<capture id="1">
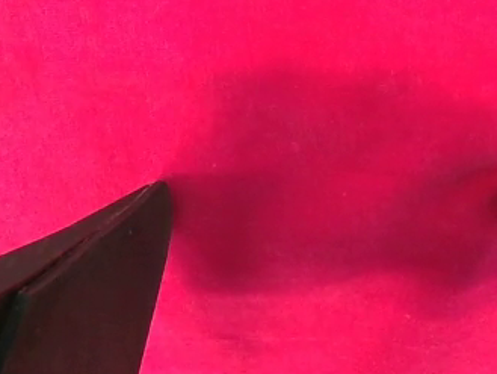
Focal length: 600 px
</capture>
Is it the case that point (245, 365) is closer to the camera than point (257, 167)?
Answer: No.
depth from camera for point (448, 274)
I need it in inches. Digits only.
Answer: 6
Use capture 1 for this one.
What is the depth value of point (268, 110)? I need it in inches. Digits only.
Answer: 6
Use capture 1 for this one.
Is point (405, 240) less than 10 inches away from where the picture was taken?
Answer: Yes.
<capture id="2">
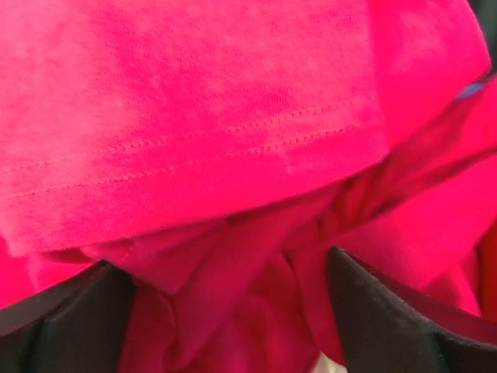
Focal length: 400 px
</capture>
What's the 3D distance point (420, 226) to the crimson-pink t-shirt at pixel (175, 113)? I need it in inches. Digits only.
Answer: 4
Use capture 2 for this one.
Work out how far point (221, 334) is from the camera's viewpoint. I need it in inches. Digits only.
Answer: 5
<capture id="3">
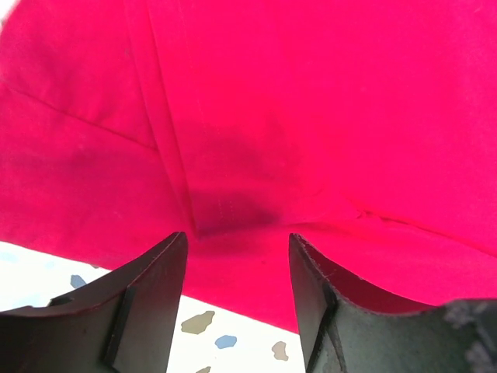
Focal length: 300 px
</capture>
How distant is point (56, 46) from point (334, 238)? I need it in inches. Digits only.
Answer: 7
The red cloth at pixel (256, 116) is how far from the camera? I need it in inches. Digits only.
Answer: 7
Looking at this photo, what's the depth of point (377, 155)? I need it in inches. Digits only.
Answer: 7
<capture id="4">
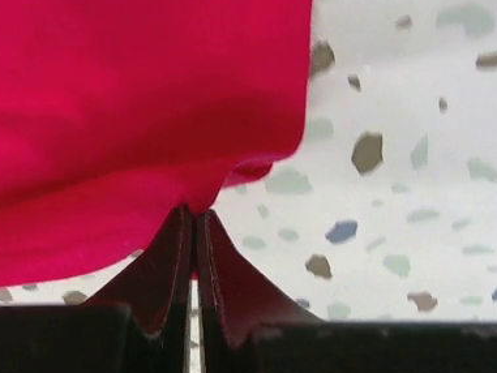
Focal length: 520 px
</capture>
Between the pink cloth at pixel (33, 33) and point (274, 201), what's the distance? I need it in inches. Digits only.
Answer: 5
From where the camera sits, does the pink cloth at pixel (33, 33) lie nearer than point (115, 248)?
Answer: Yes.
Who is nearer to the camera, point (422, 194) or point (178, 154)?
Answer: point (178, 154)
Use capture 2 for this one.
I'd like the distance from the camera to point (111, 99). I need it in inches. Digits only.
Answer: 4
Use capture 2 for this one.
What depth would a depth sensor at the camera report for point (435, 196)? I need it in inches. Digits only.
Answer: 6
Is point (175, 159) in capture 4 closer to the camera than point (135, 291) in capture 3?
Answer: No.
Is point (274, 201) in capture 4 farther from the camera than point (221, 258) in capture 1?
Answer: Yes.
